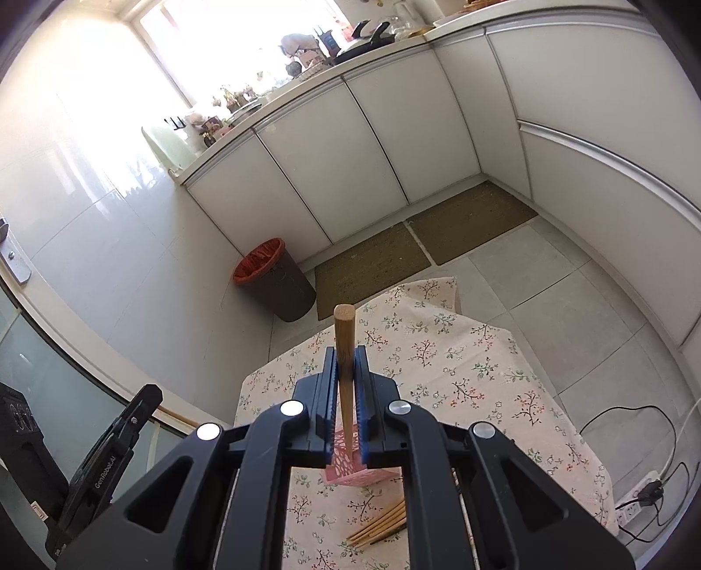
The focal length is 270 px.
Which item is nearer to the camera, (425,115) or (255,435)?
(255,435)

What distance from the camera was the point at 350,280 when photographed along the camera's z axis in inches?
45.62

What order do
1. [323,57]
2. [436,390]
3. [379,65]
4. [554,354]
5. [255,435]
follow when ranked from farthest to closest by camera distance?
[323,57]
[379,65]
[554,354]
[436,390]
[255,435]

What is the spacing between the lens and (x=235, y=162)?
95.5 centimetres

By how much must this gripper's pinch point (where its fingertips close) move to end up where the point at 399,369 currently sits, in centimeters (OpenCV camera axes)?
(9.4, 10.6, 33.7)

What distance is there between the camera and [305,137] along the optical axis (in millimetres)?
935

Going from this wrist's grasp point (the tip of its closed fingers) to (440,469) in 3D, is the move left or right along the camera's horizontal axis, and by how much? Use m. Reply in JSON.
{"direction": "right", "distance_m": 0.022}

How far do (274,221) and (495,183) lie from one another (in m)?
1.053

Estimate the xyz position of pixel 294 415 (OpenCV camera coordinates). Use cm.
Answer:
(-1.6, 3.9, 7.7)

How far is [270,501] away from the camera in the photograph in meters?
0.045

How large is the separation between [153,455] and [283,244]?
2.825ft

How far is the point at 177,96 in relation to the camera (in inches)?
43.70

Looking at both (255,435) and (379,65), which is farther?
(379,65)

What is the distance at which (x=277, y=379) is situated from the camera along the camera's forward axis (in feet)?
1.949

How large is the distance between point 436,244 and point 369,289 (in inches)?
12.87

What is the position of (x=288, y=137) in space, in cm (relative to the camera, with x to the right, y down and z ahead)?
(-22.6, -60.0, 92.5)

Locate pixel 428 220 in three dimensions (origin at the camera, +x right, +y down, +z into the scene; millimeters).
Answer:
(374, -316, 1168)

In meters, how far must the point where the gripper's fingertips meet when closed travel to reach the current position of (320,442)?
0.059

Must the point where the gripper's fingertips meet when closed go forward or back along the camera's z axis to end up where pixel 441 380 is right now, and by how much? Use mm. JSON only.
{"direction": "forward", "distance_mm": 282}

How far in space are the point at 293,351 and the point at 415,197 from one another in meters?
0.898

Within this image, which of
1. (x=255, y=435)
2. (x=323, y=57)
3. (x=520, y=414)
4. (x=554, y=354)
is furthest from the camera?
(x=323, y=57)

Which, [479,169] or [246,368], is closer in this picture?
[246,368]

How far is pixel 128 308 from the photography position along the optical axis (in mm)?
547

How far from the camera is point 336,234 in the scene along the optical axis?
4.085 feet

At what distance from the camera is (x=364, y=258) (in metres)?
1.214

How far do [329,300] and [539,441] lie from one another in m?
0.964

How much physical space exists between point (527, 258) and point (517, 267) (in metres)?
0.055
